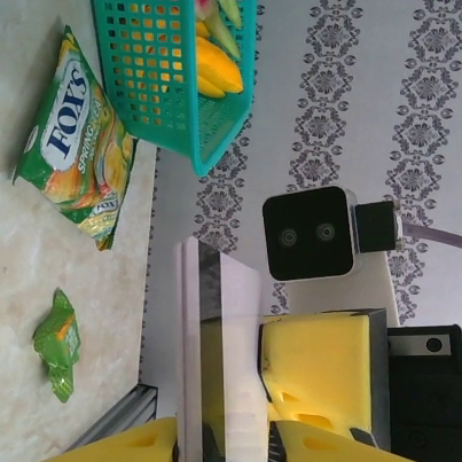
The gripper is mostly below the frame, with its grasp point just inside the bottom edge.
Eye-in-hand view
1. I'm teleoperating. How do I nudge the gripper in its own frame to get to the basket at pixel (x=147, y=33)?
left by 0.073 m, up by 0.090 m, forward by 0.371 m
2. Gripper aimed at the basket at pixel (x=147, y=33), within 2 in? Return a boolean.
false
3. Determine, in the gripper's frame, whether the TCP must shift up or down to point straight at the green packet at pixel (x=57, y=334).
down
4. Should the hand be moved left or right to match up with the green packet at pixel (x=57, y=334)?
left
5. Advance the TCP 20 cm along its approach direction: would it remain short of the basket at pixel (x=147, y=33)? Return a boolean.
true
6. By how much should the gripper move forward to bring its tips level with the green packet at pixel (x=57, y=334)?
around 0.262 m
